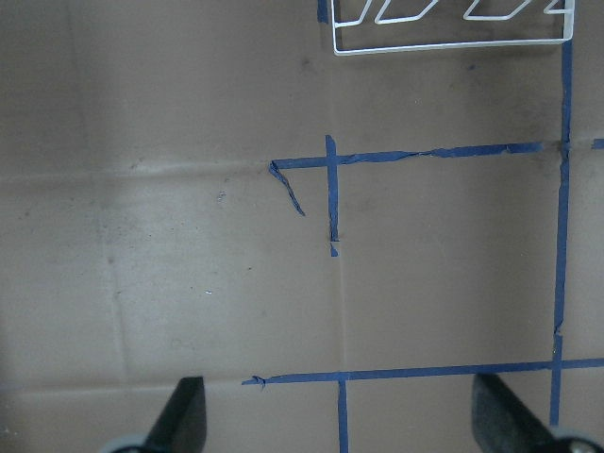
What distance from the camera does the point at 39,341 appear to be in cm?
49.6

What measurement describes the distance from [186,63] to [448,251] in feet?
1.094

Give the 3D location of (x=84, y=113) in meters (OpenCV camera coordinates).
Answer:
(-0.226, -0.116, 0.451)

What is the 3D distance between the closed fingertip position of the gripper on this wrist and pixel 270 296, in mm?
325

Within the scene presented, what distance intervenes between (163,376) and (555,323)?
441 millimetres

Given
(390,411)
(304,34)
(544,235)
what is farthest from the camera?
(390,411)

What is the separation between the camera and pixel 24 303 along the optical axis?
19.23 inches

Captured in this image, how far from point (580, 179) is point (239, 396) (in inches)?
17.23

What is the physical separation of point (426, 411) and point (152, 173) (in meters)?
0.402

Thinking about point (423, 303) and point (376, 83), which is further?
point (423, 303)

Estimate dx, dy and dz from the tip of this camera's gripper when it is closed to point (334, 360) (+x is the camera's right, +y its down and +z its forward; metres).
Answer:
(0.023, 0.093, 0.333)

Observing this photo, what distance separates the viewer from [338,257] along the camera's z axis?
1.549 feet

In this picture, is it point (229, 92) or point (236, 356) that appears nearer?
point (229, 92)

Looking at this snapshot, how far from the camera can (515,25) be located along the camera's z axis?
0.427m

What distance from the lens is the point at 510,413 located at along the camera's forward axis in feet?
0.389

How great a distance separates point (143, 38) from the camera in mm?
437

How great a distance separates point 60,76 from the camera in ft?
1.460

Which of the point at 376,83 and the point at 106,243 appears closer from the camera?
the point at 376,83

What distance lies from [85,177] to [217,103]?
161 millimetres

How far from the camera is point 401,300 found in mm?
479

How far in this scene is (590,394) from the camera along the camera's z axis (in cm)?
49.3

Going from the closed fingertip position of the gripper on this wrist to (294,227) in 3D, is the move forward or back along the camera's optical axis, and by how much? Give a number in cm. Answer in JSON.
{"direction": "forward", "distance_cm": 30.7}

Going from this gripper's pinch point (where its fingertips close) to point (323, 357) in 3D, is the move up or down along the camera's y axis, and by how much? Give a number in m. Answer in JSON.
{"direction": "down", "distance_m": 0.089}

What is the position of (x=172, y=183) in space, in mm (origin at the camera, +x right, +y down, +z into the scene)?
(-139, -45, 462)

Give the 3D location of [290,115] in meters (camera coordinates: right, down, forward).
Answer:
(-0.014, -0.113, 0.447)

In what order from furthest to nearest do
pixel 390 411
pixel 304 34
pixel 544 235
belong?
pixel 390 411
pixel 544 235
pixel 304 34

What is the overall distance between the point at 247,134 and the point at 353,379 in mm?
295
